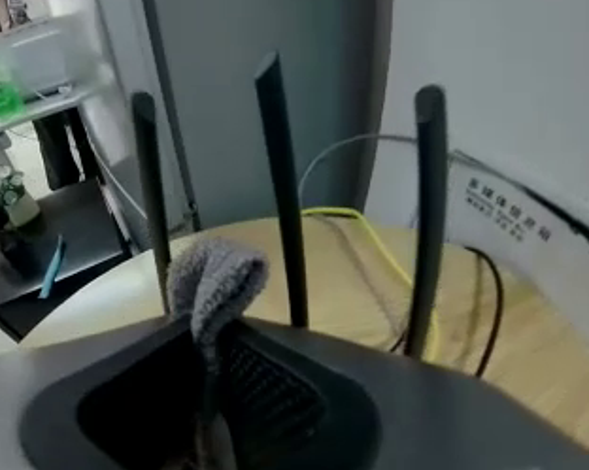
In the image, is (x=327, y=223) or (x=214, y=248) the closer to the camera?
(x=214, y=248)

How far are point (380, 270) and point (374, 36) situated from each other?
1.602 ft

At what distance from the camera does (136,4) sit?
0.178 m

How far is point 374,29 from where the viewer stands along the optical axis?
1.654 ft

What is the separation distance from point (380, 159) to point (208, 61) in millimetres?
285

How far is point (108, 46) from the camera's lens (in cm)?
18.2

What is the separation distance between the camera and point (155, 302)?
259 millimetres

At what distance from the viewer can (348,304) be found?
0.279m

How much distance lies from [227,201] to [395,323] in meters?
0.296

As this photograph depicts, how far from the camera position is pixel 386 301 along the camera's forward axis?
0.924 ft

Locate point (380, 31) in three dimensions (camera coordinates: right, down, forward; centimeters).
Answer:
(19.9, -39.2, 50.0)

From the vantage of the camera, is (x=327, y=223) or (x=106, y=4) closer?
(x=106, y=4)

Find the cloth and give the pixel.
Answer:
[214, 268]

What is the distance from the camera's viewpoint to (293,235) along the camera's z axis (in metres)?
0.150

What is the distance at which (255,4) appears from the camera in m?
0.286

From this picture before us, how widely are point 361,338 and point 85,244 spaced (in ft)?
2.140

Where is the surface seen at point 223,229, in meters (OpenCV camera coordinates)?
(-0.084, -0.005, 0.338)
